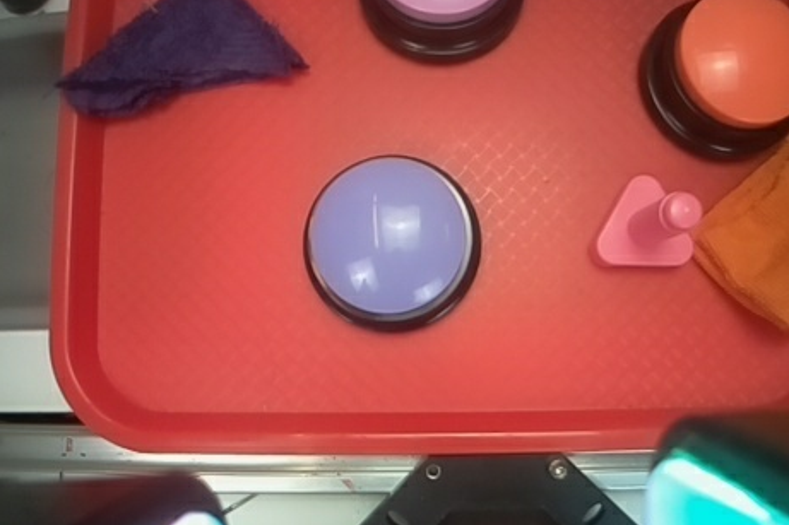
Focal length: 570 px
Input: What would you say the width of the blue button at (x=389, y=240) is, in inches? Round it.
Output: That'd be about 3 inches.
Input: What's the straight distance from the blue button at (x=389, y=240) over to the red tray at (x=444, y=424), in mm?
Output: They're about 93 millimeters apart.
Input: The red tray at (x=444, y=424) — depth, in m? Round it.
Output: Roughly 0.28 meters.
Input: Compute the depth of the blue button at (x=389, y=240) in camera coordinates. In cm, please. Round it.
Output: 25 centimeters or so.
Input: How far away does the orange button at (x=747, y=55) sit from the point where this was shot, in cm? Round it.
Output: Somewhere near 26 centimeters.
